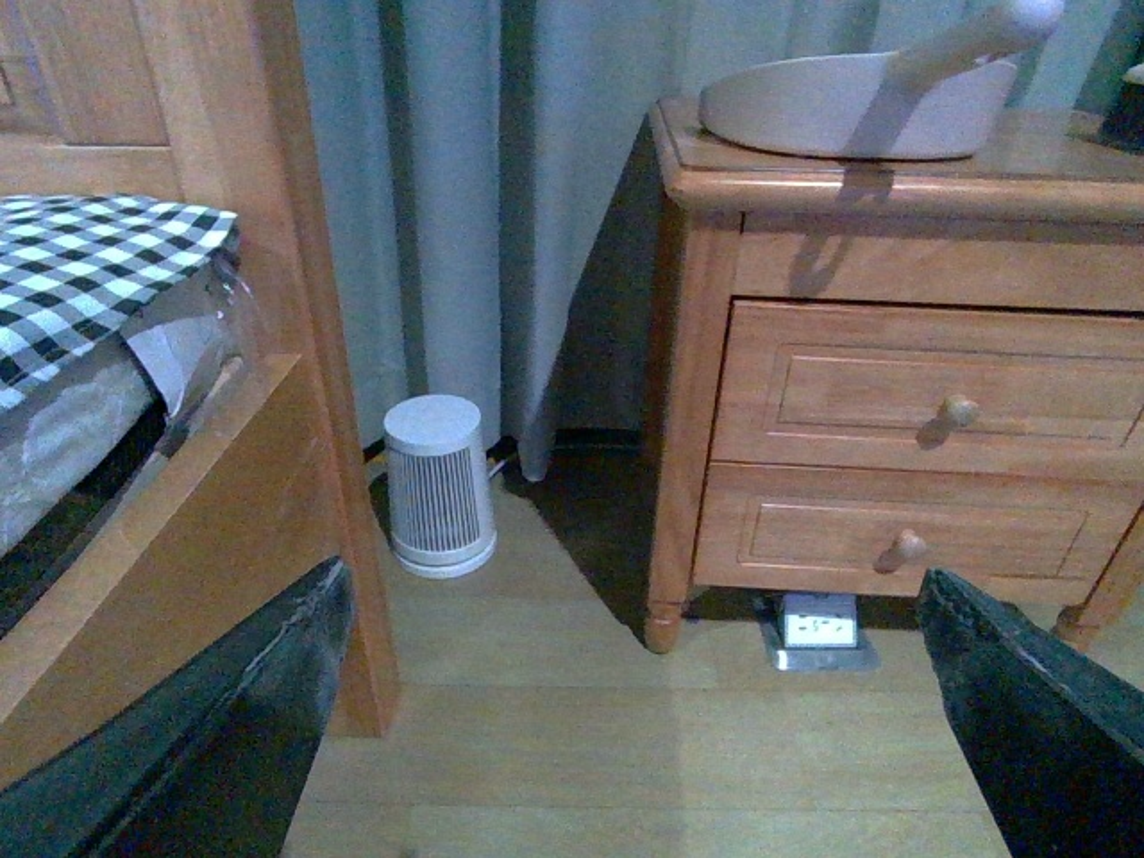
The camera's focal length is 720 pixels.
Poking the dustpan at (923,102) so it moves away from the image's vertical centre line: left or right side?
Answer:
Left
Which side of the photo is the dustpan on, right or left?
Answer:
Right
